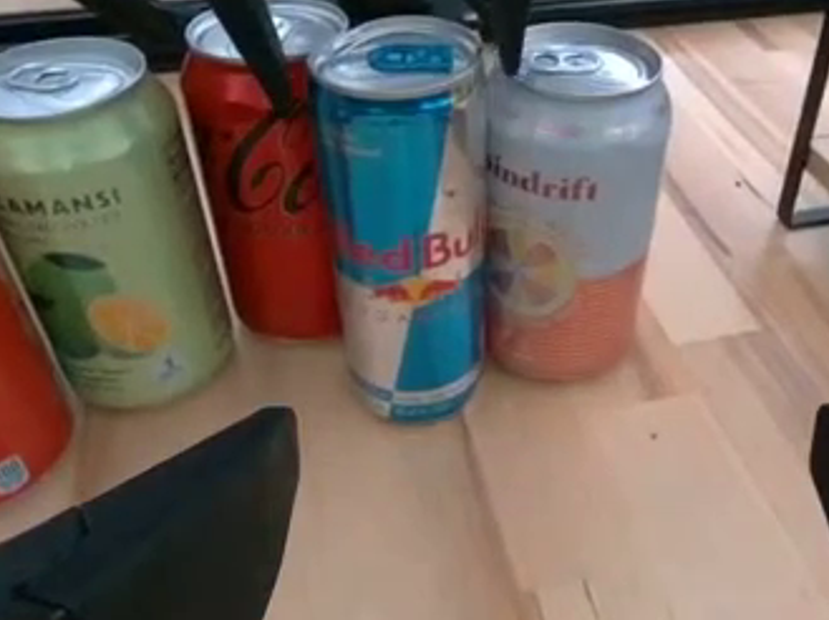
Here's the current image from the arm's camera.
For the green can at x=102, y=215 to end up where the pink-and-silver can at x=568, y=202 is, the camera-frame move is 0.144 m right, 0.005 m up and 0.016 m forward.
For the pink-and-silver can at x=568, y=202 to get to the slim blue-and-silver can at x=401, y=215, it must be dragged across the image to the left.
To reach the red cola can at x=255, y=177, the pink-and-silver can at x=568, y=202 would have to move horizontally in the image, toward the left.
